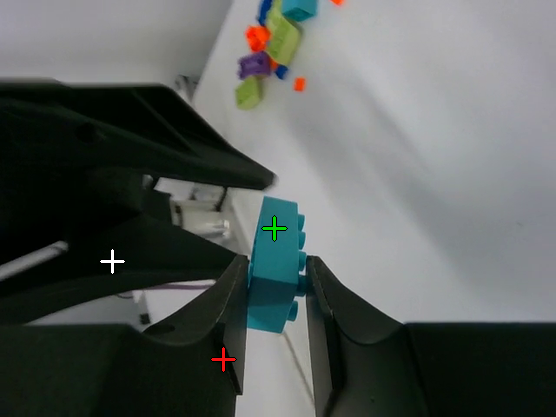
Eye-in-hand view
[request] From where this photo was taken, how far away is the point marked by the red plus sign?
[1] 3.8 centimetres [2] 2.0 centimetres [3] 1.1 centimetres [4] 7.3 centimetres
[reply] [4]
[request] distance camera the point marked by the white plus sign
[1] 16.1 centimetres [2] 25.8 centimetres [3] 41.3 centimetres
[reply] [1]
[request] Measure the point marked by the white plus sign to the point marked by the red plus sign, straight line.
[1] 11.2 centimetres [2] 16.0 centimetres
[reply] [1]
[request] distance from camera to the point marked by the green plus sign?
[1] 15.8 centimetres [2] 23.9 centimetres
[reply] [1]
